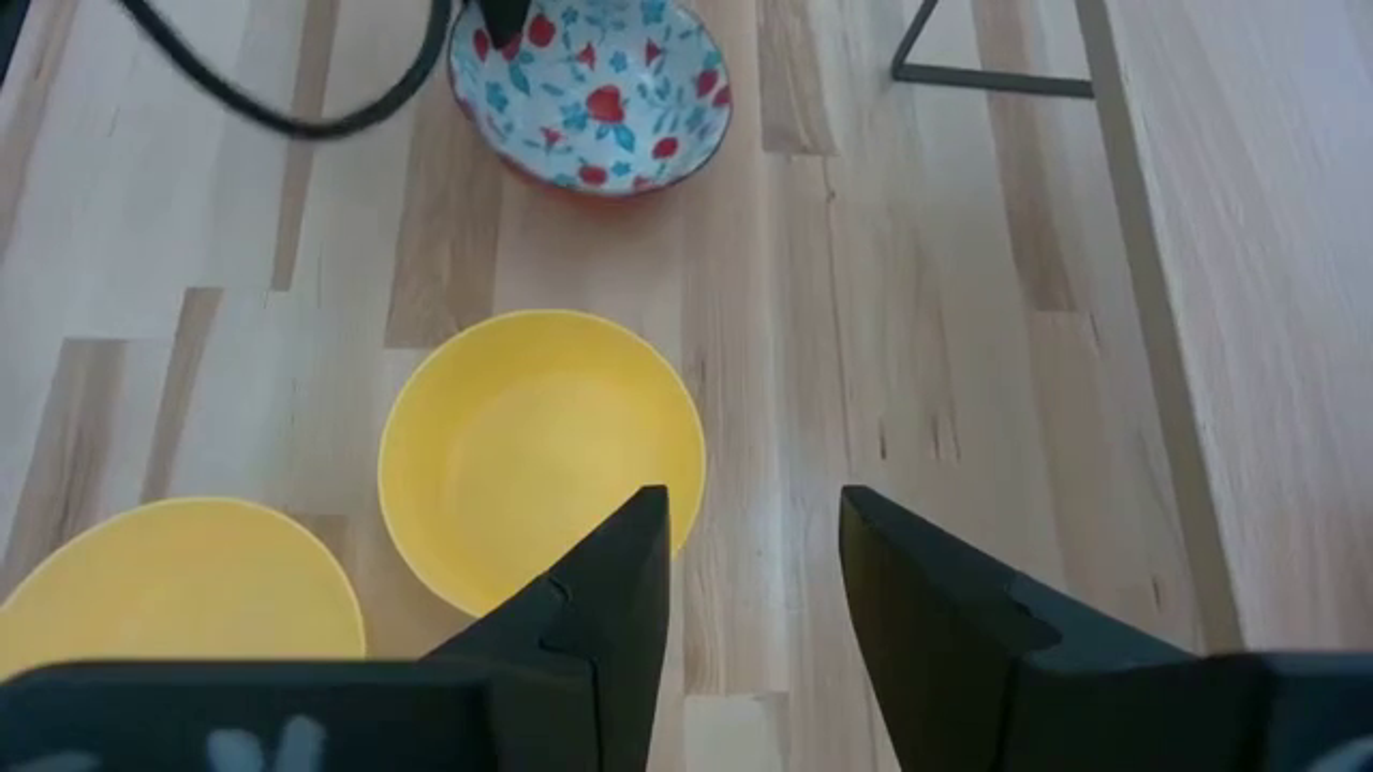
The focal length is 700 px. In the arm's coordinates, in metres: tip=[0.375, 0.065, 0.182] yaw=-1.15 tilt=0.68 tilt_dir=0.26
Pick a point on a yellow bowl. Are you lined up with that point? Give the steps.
Yellow bowl: pixel (545, 421)
Where the gripper would land if it went straight down: (653, 573)
Offset right in the picture ≈ -0.048 m
Offset up in the picture ≈ 0.063 m
Picture right, in the arm's axes = (cos(yaw), sin(yaw)) = (cos(-1.15), sin(-1.15)) = (0.408, -0.913)
Picture up, in the arm's axes = (-sin(yaw), cos(yaw)) = (0.913, 0.408)
Move = offset right × picture right + offset up × picture up = -0.048 × (0.408, -0.913) + 0.063 × (0.913, 0.408) = (0.038, 0.070) m
New position = tip + move = (0.375, 0.065) + (0.038, 0.070) = (0.413, 0.135) m
Length of the move = √(0.038² + 0.070²) = 0.080 m
Lined up (within 0.02 m)? 0.080 ≥ 0.02, so no
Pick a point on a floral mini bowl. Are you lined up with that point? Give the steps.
Floral mini bowl: pixel (597, 106)
Where the gripper would land if it went straight down: (653, 573)
Offset right in the picture ≈ -0.031 m
Offset up in the picture ≈ 0.219 m
Picture right, in the arm's axes = (cos(yaw), sin(yaw)) = (cos(-1.15), sin(-1.15)) = (0.408, -0.913)
Picture up, in the arm's axes = (-sin(yaw), cos(yaw)) = (0.913, 0.408)
Move = offset right × picture right + offset up × picture up = -0.031 × (0.408, -0.913) + 0.219 × (0.913, 0.408) = (0.187, 0.118) m
New position = tip + move = (0.375, 0.065) + (0.187, 0.118) = (0.562, 0.183) m
Length of the move = √(0.187² + 0.118²) = 0.221 m
Lined up (within 0.02 m)? 0.221 ≥ 0.02, so no
